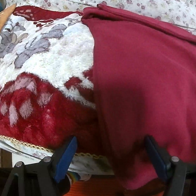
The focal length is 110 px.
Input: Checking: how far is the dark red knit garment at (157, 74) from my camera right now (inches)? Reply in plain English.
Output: The distance between the camera and the dark red knit garment at (157, 74) comes out to 4.9 inches.
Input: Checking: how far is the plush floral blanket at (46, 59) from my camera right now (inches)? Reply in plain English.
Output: The distance between the camera and the plush floral blanket at (46, 59) comes out to 5.8 inches.
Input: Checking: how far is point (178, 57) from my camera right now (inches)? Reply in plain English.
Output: The distance between the camera and point (178, 57) comes out to 6.1 inches.
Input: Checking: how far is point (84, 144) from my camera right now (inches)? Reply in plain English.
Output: The distance between the camera and point (84, 144) comes out to 4.6 inches.
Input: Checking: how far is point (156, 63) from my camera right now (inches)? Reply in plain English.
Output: The distance between the camera and point (156, 63) comes out to 5.3 inches.
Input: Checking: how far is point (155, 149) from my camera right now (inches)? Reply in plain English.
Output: The distance between the camera and point (155, 149) comes out to 3.0 inches.
